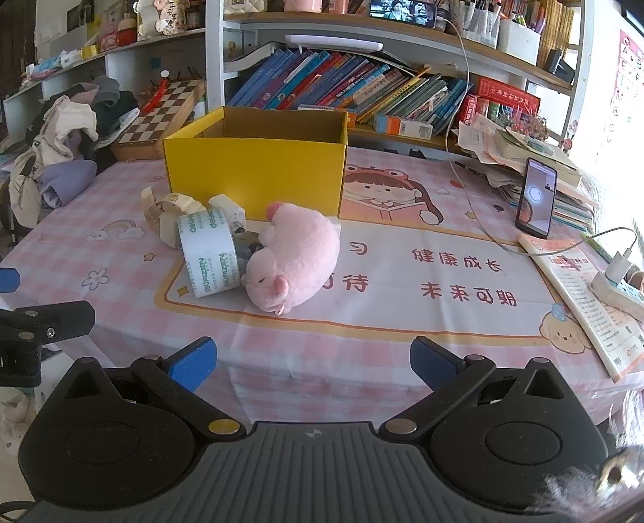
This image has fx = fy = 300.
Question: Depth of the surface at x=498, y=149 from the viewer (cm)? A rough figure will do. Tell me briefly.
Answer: Roughly 52 centimeters.

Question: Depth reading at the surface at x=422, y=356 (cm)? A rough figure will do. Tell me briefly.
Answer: Roughly 12 centimeters.

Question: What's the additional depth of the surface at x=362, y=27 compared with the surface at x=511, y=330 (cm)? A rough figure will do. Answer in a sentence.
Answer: The surface at x=362, y=27 sits 29 centimeters further back.

